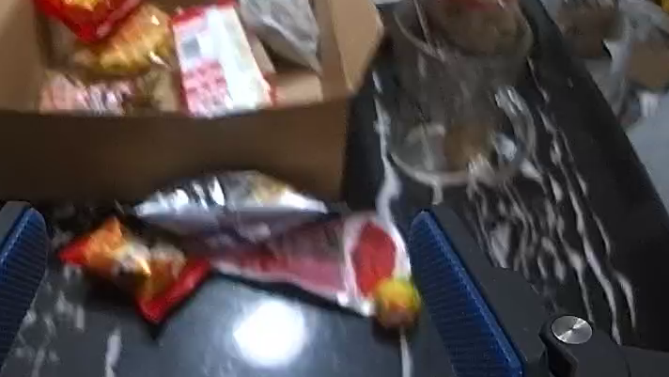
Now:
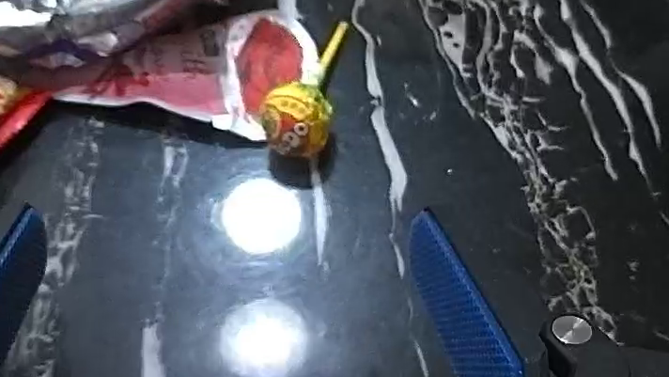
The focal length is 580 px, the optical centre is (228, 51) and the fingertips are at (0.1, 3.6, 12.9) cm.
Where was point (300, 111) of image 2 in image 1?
[400, 298]
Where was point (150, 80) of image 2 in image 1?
[289, 262]
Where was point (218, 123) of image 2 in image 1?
[340, 301]
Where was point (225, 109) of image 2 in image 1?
[344, 290]
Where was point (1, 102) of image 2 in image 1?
[175, 269]
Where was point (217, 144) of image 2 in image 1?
[336, 314]
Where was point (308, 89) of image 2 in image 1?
[403, 280]
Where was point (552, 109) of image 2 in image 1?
[563, 299]
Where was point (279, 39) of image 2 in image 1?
[380, 239]
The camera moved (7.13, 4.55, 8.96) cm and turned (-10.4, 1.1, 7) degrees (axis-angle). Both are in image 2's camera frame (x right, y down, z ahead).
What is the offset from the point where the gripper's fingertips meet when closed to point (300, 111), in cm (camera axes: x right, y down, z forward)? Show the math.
Match in image 1: (400, 298)
Lens distortion: too large to triangulate
Depth ≈ 19.9 cm
Right of the camera = (x − centre x) × depth ÷ focal length = (300 − 228) × 19.9 ÷ 580 = 2.5 cm
Down from the camera = (y − centre y) × depth ÷ focal length = (111 − 51) × 19.9 ÷ 580 = 2.1 cm
From the fingertips = (right, down, depth) − fingertips = (2.5, 2.1, 19.9) − (0.1, 3.6, 12.9) = (2.4, -1.5, 7.0) cm
Between the fingers? no
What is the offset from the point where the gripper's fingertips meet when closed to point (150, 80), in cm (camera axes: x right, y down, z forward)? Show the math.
Match in image 1: (289, 262)
Lens distortion: small
Corrected for the turn = (289, 262) rotated by (10.4, -1.1, -7) degrees = (293, 141)
Parallax in x = 293 − 150 = 143 px
Pixels from centre = 293 − 228 = 65 px
Depth = (focal length × move right − pixels from centre × move ahead) ÷ parallax = (580 × 7.13 − 65 × 8.96) ÷ 143 = (4135.4 − 582.4) ÷ 143 = 3553 ÷ 143 = 24.8 cm
Right of the camera = (x − centre x) × depth ÷ focal length = (150 − 228) × 24.8 ÷ 580 = -3.3 cm
Down from the camera = (y − centre y) × depth ÷ focal length = (80 − 51) × 24.8 ÷ 580 = 1.2 cm
From the fingertips = (right, down, depth) − fingertips = (-3.3, 1.2, 24.8) − (0.1, 3.6, 12.9) = (-3.4, -2.4, 11.9) cm
Between the fingers? no
